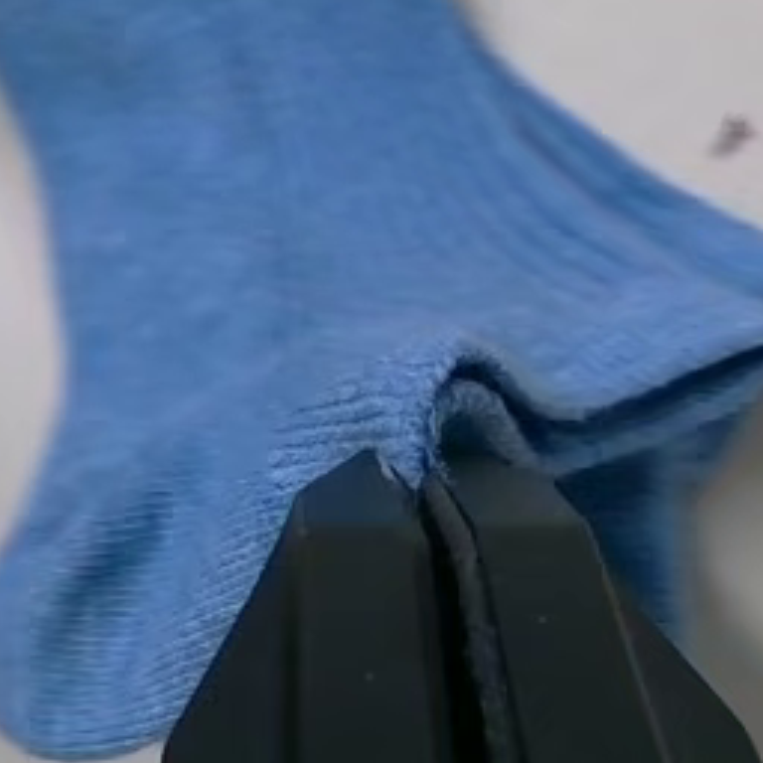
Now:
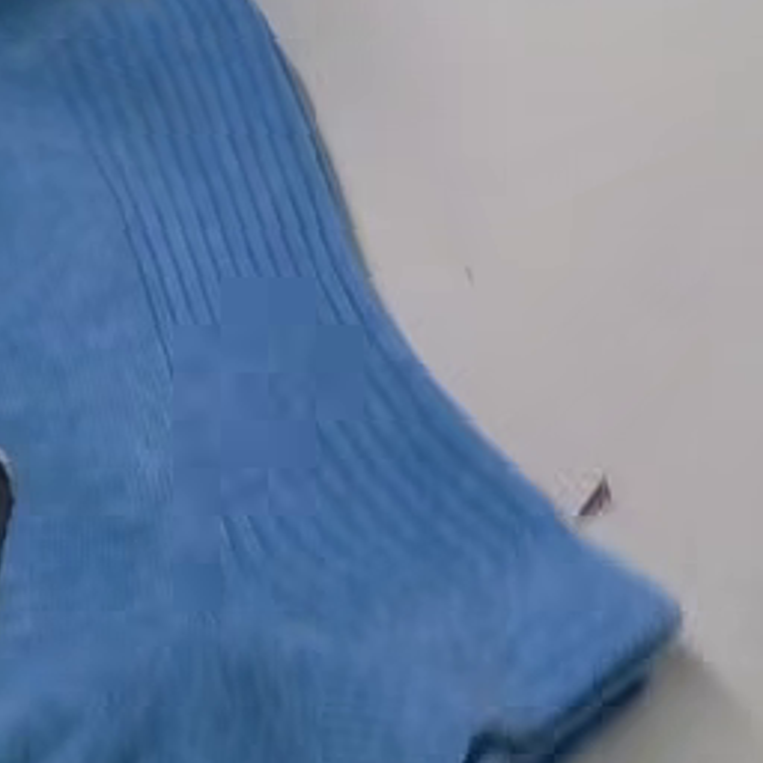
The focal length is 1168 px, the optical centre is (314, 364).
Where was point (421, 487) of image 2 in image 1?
[510, 227]
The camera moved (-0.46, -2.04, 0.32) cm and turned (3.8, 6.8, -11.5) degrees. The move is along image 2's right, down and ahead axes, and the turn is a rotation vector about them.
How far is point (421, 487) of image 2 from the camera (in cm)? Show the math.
Match in image 1: (510, 227)
Lens distortion: small
Without the rotation = (510, 227) rotated by (-3.8, -6.8, 11.5) degrees = (385, 333)
Shift in y = 333 − 487 = -154 px
Pixels from centre = 333 − 364 = -31 px
Depth = (focal length × move down − pixels from centre × move ahead) ÷ shift = (1168 × (-2.04) − (-31) × 0.32) ÷ (-154) = (-2382.72 − (-9.92)) ÷ (-154) = -2372.8 ÷ (-154) = 15.4 cm
